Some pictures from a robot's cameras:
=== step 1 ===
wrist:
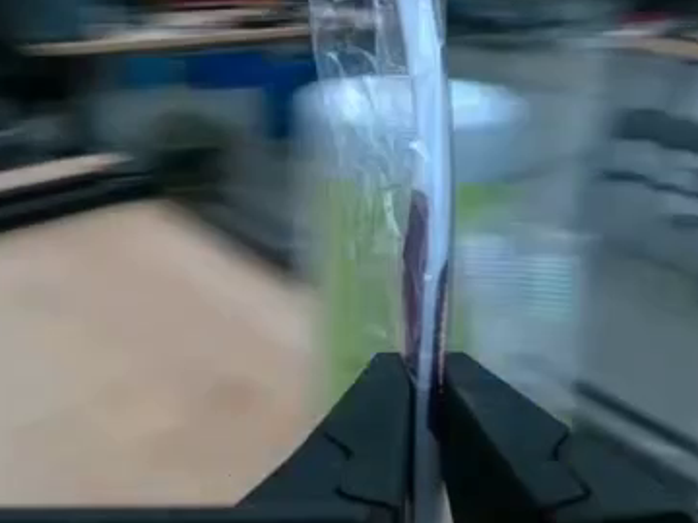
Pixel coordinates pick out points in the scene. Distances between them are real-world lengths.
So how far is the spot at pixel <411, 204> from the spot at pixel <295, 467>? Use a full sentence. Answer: The estimated distance from the spot at pixel <295, 467> to the spot at pixel <411, 204> is 5.3 cm.
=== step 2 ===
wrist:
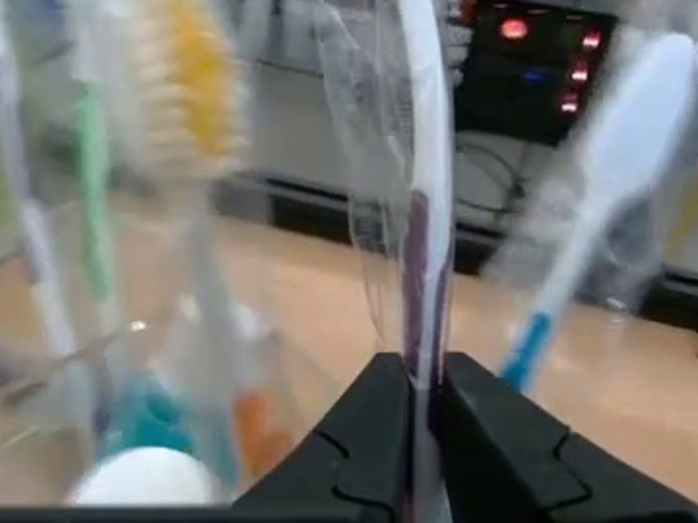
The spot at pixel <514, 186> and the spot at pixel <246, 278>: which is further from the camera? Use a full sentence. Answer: Of the spot at pixel <514, 186> and the spot at pixel <246, 278>, the more distant from the viewpoint is the spot at pixel <514, 186>.
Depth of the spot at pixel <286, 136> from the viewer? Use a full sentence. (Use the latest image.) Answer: From where the picture was taken, the spot at pixel <286, 136> is about 212.0 cm away.
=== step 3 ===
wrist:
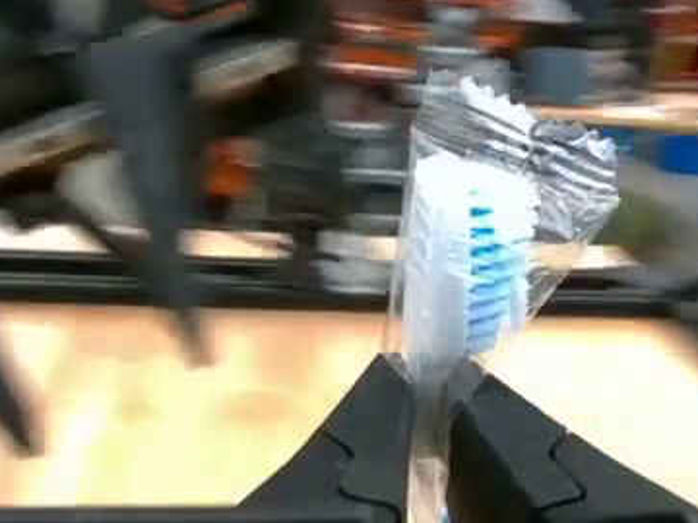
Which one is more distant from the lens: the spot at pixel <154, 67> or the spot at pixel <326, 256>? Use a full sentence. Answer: Of the two, the spot at pixel <154, 67> and the spot at pixel <326, 256>, the farther is the spot at pixel <326, 256>.
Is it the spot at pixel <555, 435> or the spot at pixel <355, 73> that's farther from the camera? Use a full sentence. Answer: Between the spot at pixel <555, 435> and the spot at pixel <355, 73>, the greater distance from the camera belongs to the spot at pixel <355, 73>.
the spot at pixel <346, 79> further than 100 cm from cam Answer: Yes.
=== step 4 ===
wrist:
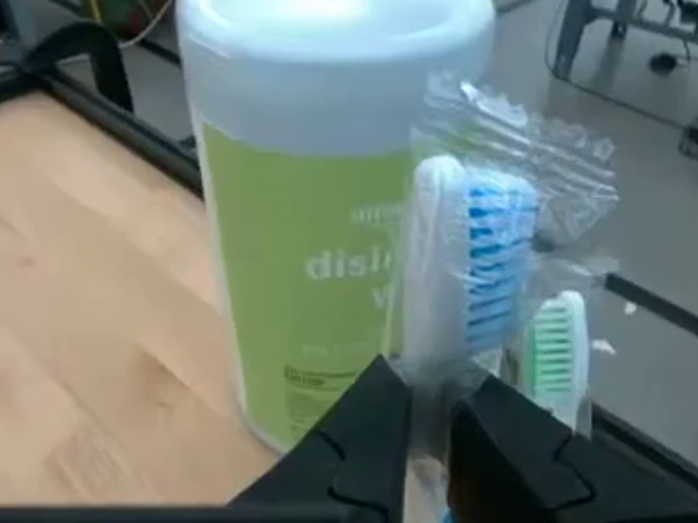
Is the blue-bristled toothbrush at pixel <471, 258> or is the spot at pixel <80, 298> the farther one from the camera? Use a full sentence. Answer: From the camera's viewpoint, the farther of the blue-bristled toothbrush at pixel <471, 258> and the spot at pixel <80, 298> is the spot at pixel <80, 298>.
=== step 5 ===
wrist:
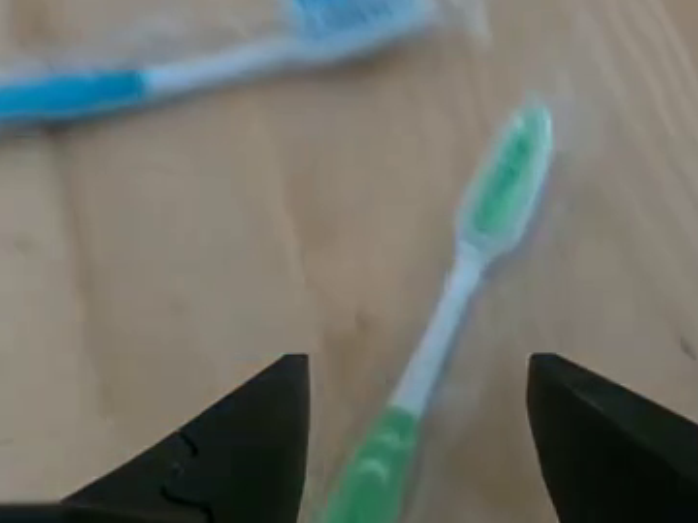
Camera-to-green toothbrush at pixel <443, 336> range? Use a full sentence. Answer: Measured from the camera, the green toothbrush at pixel <443, 336> is 12.8 cm away.
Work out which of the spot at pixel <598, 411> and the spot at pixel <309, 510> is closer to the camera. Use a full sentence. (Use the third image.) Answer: Between the spot at pixel <598, 411> and the spot at pixel <309, 510>, the lens is nearest to the spot at pixel <309, 510>.
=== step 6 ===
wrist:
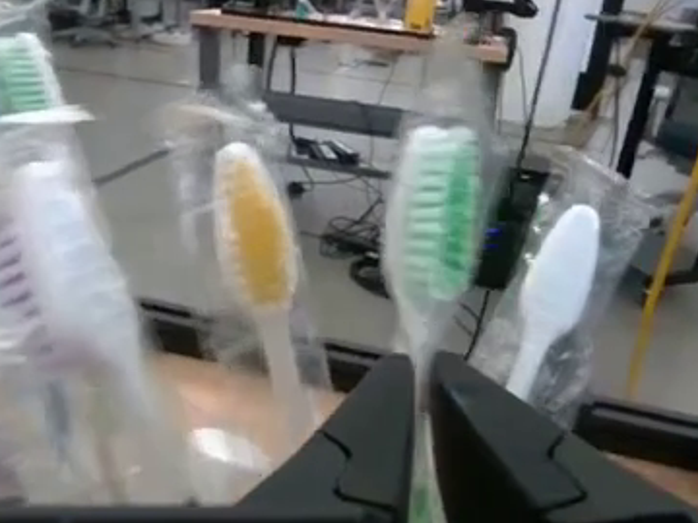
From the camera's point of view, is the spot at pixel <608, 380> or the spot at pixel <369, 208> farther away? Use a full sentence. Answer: Of the spot at pixel <369, 208> and the spot at pixel <608, 380>, the one farther from the camera is the spot at pixel <369, 208>.
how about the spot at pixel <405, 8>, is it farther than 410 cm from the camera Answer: No.
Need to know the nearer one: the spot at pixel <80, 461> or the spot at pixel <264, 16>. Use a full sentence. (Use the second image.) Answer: The nearer to the camera, of the spot at pixel <80, 461> and the spot at pixel <264, 16>, is the spot at pixel <80, 461>.
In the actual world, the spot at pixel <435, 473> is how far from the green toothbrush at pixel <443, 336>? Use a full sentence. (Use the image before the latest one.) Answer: As the crow flies, the spot at pixel <435, 473> to the green toothbrush at pixel <443, 336> is 2.7 cm.
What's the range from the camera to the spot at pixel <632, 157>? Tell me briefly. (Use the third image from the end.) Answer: The spot at pixel <632, 157> sits 210.8 cm from the camera.
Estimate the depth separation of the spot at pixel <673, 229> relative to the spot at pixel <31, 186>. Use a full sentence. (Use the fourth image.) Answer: The range offset of the spot at pixel <673, 229> beyond the spot at pixel <31, 186> is 132.9 cm.
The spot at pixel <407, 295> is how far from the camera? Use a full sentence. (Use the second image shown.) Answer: The z-distance from the camera to the spot at pixel <407, 295> is 10.0 cm.
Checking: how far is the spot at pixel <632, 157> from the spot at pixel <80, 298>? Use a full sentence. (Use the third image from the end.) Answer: In the real scene, the spot at pixel <632, 157> and the spot at pixel <80, 298> are separated by 208.8 cm, point to point.
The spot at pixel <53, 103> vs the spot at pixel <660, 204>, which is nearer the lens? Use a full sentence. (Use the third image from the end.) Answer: From the camera's viewpoint, the closer of the spot at pixel <53, 103> and the spot at pixel <660, 204> is the spot at pixel <53, 103>.
